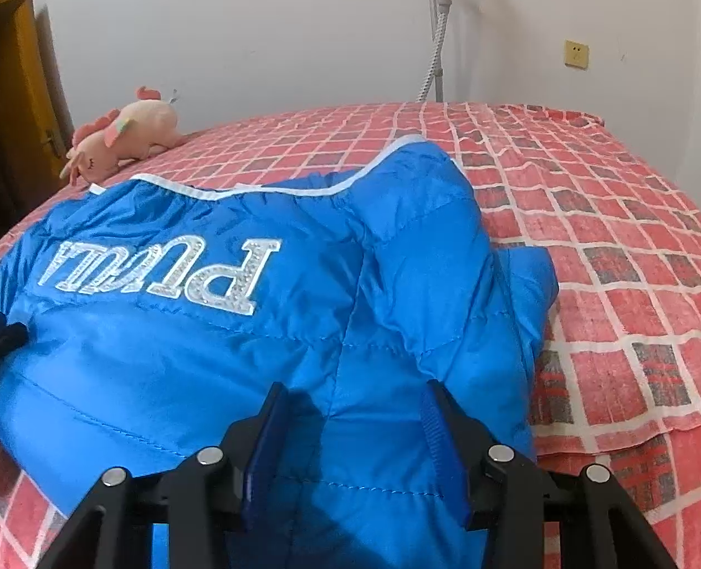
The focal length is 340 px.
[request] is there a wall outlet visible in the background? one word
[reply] Yes
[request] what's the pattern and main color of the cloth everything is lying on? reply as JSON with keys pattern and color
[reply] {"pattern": "checkered", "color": "red"}
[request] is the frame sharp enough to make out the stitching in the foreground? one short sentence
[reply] Yes, the stitching lines in the foreground are clear enough to make out.
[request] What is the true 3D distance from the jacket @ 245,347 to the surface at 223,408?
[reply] 2.8 cm
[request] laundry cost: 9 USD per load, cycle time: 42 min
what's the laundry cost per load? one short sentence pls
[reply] The laundry cost is 9 USD per load.
